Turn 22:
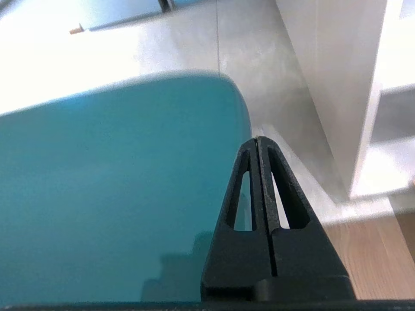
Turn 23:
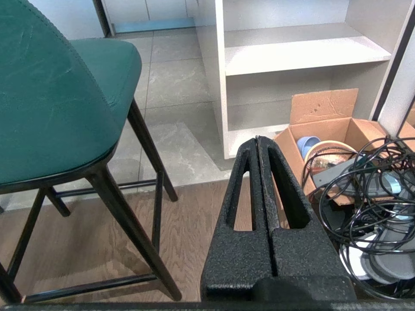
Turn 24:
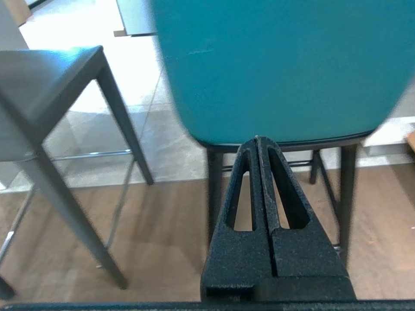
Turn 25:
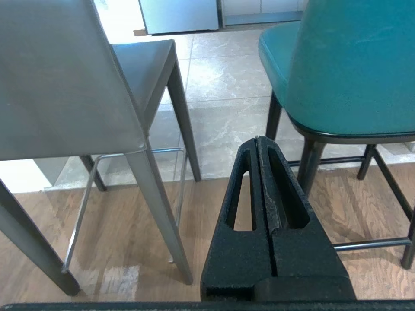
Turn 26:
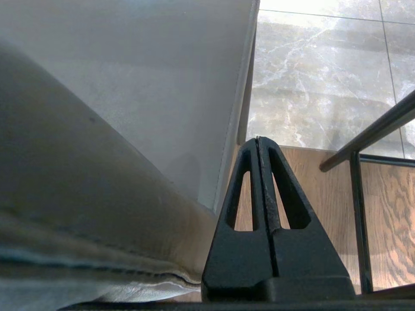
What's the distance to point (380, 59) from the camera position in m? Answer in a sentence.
It's about 0.99 m away.

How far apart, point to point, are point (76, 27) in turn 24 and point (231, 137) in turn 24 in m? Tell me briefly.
Just about 2.91 m.

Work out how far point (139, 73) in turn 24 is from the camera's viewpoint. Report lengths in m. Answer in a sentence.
The camera is 1.93 m from point (139, 73) in turn 24.

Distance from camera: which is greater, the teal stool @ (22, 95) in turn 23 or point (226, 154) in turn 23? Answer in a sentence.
Point (226, 154) in turn 23 is further away.

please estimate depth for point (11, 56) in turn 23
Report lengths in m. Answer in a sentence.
I'd estimate 0.31 m.

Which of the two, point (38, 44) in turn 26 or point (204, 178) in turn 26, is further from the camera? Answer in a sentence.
The more distant is point (38, 44) in turn 26.

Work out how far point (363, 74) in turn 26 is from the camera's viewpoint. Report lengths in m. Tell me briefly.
About 0.96 m from the camera.

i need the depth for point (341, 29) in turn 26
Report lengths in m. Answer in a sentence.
That's 1.06 m.

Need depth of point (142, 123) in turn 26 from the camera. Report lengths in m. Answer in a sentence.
The camera is 0.24 m from point (142, 123) in turn 26.

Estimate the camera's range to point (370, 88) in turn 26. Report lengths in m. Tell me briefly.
0.93 m.

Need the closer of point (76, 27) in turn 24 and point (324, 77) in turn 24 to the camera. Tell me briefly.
Going with point (324, 77) in turn 24.

